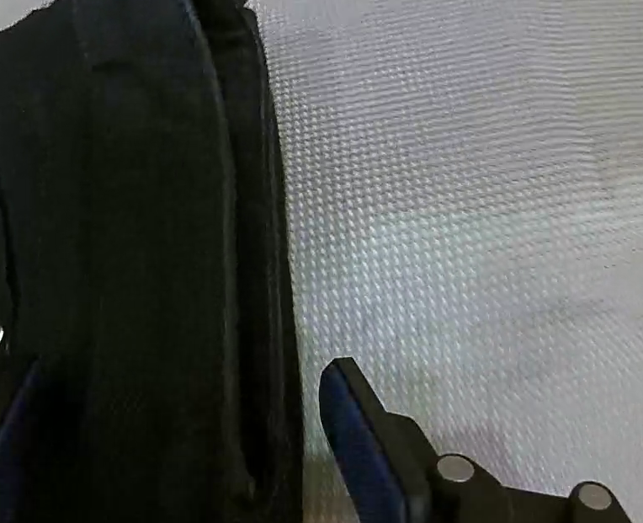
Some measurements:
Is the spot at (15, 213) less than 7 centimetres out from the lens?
no
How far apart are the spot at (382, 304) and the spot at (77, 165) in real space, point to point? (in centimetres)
9.6 centimetres
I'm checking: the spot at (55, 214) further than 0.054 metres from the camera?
yes
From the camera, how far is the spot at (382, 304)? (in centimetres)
It's 15.3 centimetres away.
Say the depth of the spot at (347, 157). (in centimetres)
It's 17.4 centimetres away.
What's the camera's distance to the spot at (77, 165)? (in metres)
Approximately 0.128 metres.
